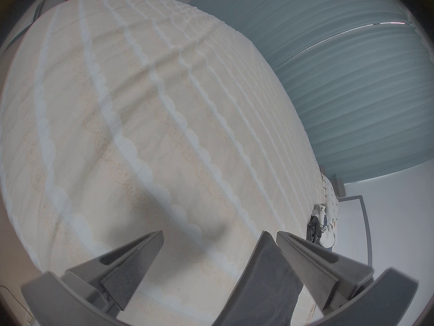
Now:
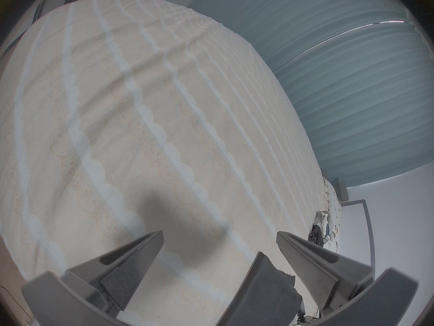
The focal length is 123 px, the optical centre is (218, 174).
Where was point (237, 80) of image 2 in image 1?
[241, 77]
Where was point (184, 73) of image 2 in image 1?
[197, 70]
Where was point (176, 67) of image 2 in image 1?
[190, 64]
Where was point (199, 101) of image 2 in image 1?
[211, 95]
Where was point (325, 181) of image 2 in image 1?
[322, 176]
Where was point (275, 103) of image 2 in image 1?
[275, 100]
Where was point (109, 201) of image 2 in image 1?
[140, 175]
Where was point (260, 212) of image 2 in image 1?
[264, 196]
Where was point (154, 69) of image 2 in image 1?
[172, 64]
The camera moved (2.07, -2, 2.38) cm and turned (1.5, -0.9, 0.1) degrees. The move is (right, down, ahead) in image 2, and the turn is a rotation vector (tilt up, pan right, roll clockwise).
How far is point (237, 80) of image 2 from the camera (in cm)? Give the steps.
Same point in image 1: (241, 77)
Lens distortion: too large to triangulate
Estimated depth ≈ 29.2 cm
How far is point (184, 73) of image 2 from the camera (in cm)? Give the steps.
Same point in image 1: (197, 70)
Lens distortion: too large to triangulate
Estimated depth ≈ 17.1 cm
